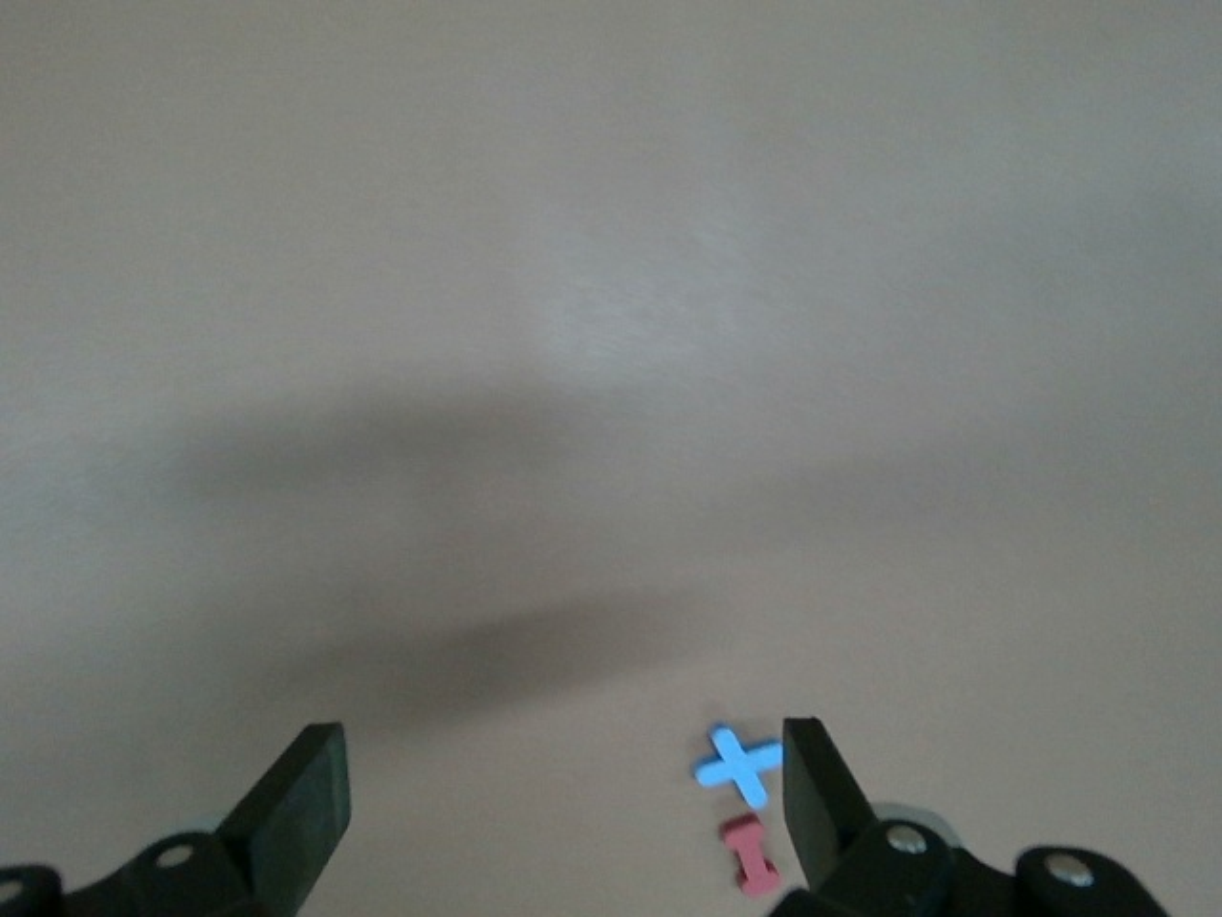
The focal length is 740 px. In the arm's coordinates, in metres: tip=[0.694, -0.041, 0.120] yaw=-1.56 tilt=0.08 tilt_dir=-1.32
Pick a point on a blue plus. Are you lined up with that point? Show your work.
Blue plus: at (736, 763)
Spot straight below the gripper: (558, 584)
Offset right in the image ≈ 0.069 m
Offset up in the image ≈ -0.075 m
Image right, in the arm's axes = (cos(yaw), sin(yaw)) = (cos(-1.56), sin(-1.56)) = (0.011, -1.000)
Image up, in the arm's axes = (-sin(yaw), cos(yaw)) = (1.000, 0.011)
Move = offset right * image right + offset up * image up = 0.069 * (0.011, -1.000) + (-0.075) * (1.000, 0.011) = (-0.074, -0.070) m
Goal = tip + move = (0.694, -0.041) + (-0.074, -0.070) = (0.620, -0.111) m
Distance to move = sqrt((-0.074)^2 + (-0.070)^2) = 0.102 m
Lined up (within 0.02 m)? 0.102 >= 0.02, so no
